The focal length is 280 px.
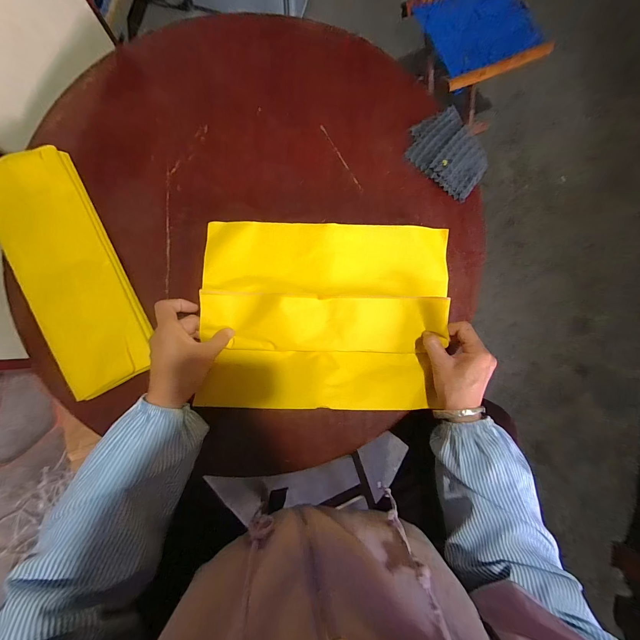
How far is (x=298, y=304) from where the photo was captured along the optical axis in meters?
0.392

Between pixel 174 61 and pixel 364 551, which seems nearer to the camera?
pixel 364 551

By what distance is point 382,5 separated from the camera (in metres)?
1.248

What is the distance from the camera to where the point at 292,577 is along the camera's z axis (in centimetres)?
23.3

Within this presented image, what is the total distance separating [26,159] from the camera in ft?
1.331

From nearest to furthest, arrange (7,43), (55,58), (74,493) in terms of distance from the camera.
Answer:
(74,493) → (7,43) → (55,58)

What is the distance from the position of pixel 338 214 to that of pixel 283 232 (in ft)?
0.372

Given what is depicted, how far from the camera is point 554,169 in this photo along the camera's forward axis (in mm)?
1057

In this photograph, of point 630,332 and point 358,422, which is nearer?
point 358,422

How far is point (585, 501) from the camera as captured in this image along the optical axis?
1055 mm

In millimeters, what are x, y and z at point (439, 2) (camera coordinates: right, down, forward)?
(320, -846, 757)

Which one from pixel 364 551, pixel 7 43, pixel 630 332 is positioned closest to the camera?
pixel 364 551

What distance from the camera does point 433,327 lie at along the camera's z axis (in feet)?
1.313

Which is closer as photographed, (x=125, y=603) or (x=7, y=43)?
(x=125, y=603)

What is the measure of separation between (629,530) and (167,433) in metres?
1.460

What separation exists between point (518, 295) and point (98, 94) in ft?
4.085

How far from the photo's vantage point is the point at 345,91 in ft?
1.552

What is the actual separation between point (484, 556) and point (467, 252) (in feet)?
1.316

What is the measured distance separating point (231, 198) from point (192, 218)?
6.9cm

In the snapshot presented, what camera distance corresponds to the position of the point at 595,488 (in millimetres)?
1022

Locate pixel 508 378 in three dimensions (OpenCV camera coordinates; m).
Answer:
(0.628, 0.196, 0.944)

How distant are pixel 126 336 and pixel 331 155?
0.417 metres

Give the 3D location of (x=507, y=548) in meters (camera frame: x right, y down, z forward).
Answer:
(0.203, 0.248, 0.308)
